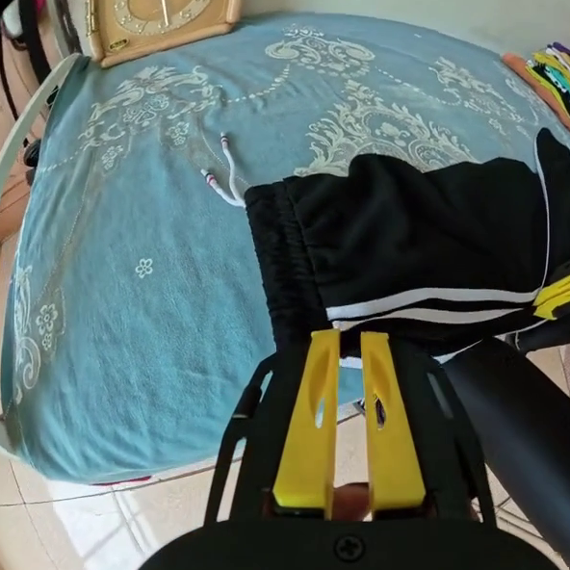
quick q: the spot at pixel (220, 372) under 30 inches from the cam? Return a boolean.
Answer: True
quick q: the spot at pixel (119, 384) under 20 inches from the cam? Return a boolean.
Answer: True
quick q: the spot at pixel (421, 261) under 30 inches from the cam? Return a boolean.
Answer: True
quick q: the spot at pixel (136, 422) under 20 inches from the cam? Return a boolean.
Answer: True
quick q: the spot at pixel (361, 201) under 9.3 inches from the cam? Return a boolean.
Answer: False
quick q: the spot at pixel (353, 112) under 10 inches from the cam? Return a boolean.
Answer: False
